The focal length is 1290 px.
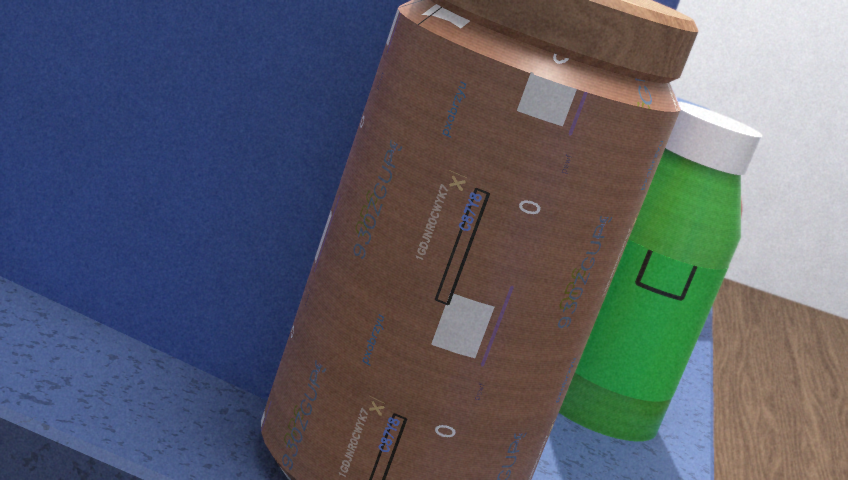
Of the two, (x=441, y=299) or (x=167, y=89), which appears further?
(x=167, y=89)

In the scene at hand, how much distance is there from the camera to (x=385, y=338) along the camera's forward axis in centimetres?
29.1

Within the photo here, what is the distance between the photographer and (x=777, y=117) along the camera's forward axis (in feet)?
10.786

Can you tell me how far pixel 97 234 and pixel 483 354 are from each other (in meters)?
0.132

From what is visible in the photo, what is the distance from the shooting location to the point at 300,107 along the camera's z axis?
338mm

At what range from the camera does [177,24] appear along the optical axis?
34.4cm

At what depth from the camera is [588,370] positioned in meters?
0.414

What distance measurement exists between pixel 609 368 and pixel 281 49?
151mm

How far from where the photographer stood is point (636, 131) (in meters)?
0.282

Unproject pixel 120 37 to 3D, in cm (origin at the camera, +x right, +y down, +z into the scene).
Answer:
(-8.3, -5.5, 35.0)

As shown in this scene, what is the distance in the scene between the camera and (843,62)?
127.78 inches

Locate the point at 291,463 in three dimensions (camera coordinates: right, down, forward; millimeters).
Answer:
(-32, 54, 308)

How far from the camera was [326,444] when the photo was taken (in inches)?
11.87

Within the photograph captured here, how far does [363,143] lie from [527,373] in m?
0.065

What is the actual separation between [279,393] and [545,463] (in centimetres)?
9.9

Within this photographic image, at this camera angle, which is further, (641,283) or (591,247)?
(641,283)

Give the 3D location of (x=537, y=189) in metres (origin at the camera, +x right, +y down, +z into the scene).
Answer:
(0.025, -0.011, 0.278)

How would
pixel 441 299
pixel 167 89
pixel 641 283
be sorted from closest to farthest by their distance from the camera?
1. pixel 441 299
2. pixel 167 89
3. pixel 641 283

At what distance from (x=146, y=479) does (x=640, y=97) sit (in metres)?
0.143

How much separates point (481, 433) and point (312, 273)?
0.057 metres

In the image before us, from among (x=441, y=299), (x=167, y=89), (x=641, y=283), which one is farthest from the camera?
(x=641, y=283)

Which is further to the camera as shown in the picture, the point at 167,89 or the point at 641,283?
the point at 641,283

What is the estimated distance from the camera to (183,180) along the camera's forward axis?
352 millimetres
